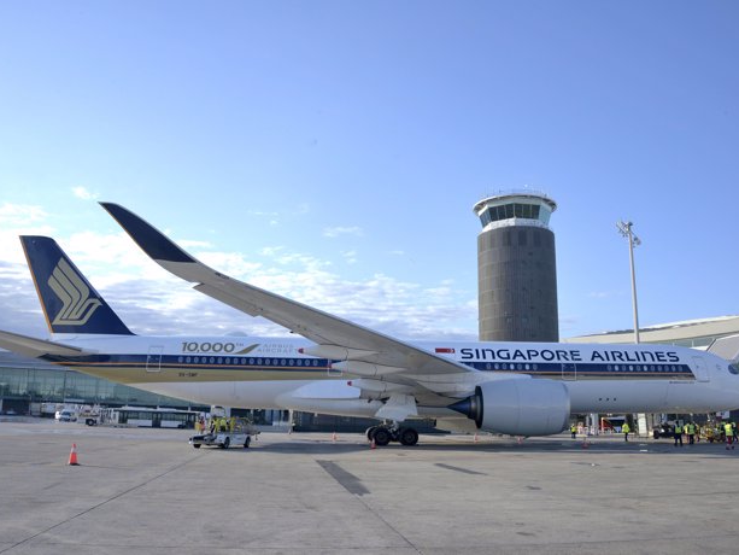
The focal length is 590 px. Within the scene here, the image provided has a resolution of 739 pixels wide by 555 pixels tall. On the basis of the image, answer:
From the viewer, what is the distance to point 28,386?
7136 centimetres

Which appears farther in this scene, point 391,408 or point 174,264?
point 391,408

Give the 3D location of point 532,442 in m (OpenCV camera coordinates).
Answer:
(6.51, 6.58, 23.54)

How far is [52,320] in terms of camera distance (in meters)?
21.1

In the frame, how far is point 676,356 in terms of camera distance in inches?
855

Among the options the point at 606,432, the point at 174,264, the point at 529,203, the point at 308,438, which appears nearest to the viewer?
the point at 174,264

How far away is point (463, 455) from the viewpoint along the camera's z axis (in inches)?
636

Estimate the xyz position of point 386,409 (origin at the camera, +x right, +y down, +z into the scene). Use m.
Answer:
(0.53, 4.13, 18.41)

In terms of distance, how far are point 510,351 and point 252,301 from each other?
10.1 meters

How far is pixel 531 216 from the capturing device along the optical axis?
61512mm

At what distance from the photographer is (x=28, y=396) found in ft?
234

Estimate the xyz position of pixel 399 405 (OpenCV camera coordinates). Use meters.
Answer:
(0.95, 4.04, 18.53)

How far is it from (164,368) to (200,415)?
31268 millimetres

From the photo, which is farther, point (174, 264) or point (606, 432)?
point (606, 432)

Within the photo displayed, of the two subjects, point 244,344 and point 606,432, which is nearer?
point 244,344

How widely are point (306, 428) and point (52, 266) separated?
2353 centimetres

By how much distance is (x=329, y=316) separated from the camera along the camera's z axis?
48.8 feet

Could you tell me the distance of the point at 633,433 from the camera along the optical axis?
120 ft

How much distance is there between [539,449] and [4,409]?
72.2 metres

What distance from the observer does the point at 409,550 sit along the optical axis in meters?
5.01

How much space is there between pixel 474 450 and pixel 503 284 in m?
43.6

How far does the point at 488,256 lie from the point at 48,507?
5787cm

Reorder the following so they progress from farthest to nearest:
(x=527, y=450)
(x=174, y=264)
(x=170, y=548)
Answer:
(x=527, y=450) > (x=174, y=264) > (x=170, y=548)
